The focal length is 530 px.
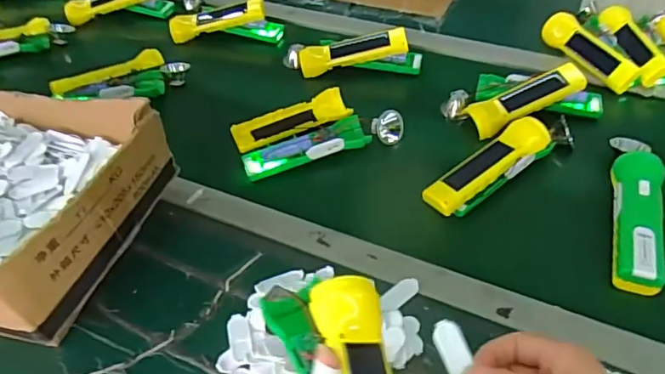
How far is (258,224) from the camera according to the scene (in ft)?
2.034

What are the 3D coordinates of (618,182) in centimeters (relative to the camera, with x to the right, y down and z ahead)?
(32.1, -0.5, 59.6)

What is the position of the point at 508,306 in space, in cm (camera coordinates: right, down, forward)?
(17.4, 11.8, 52.6)

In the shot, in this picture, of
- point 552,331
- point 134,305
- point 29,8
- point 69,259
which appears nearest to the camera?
point 69,259

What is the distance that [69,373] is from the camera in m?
0.505

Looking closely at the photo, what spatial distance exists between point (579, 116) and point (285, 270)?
18.48 inches

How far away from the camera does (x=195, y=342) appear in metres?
0.516

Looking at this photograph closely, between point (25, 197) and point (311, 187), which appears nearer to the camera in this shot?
point (25, 197)

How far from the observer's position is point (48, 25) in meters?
1.026

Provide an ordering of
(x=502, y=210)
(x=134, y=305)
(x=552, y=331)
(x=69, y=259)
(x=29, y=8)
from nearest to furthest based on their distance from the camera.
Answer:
1. (x=69, y=259)
2. (x=552, y=331)
3. (x=134, y=305)
4. (x=502, y=210)
5. (x=29, y=8)

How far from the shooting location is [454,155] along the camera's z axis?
722 mm

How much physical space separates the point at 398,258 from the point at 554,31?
51.2cm

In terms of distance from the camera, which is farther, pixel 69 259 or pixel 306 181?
pixel 306 181

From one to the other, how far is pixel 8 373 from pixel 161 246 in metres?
0.186

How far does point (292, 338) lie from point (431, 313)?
198mm

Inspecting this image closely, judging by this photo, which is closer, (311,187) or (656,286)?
(656,286)

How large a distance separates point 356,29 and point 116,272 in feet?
1.935

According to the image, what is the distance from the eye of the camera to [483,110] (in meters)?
0.708

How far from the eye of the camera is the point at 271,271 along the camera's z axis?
0.566 m

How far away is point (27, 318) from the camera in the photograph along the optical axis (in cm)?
40.6

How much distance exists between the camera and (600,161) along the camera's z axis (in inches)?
27.41

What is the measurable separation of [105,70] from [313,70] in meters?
0.339

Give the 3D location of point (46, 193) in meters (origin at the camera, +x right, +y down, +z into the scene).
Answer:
(-0.297, 0.007, 0.551)
